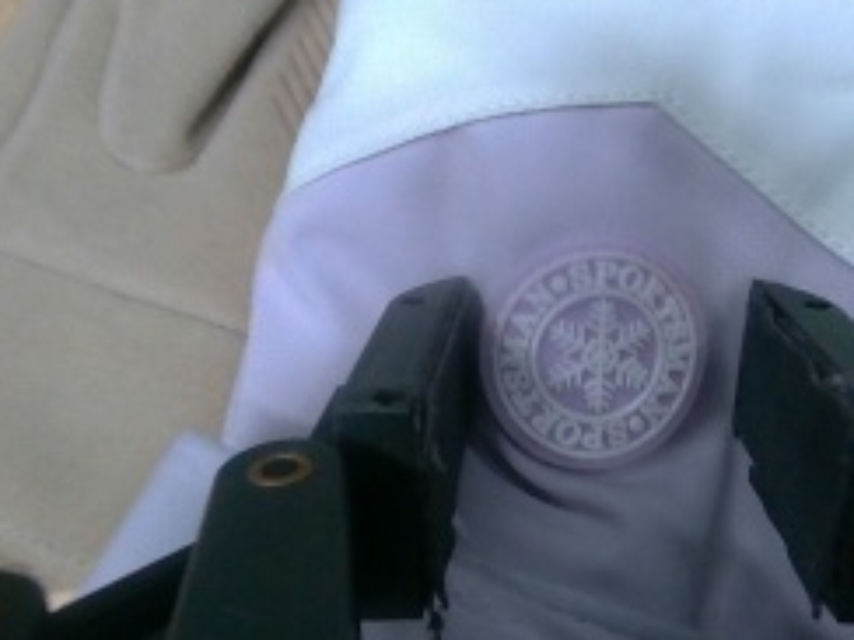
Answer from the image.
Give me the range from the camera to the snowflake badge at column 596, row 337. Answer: 3.8 inches.
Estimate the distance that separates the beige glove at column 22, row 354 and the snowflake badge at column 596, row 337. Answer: 4.2 inches.
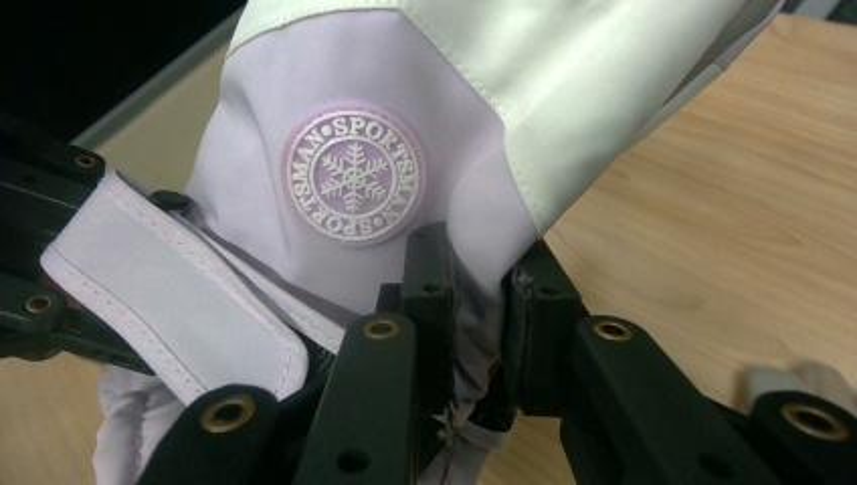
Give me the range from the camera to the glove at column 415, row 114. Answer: 3.5 inches.
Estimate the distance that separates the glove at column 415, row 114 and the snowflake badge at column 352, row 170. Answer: 0.7 inches.
